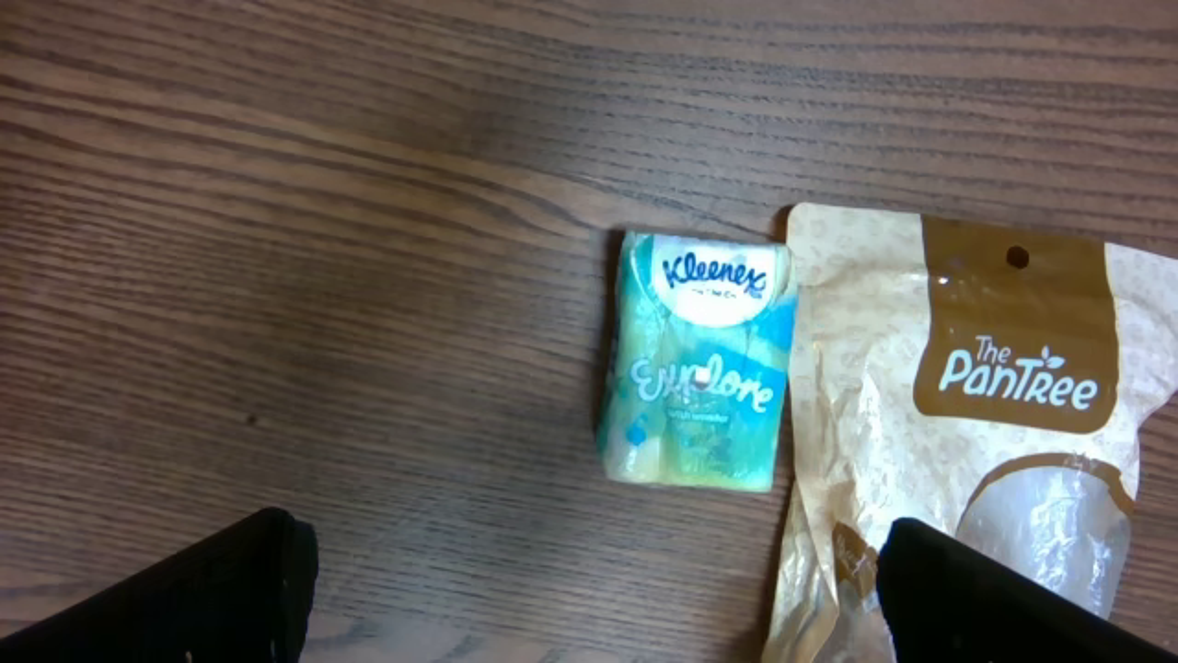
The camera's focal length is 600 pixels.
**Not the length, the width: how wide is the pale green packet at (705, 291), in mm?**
51 mm.

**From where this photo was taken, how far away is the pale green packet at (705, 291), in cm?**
17.0 cm.

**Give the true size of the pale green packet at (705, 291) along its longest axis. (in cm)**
7.2 cm.

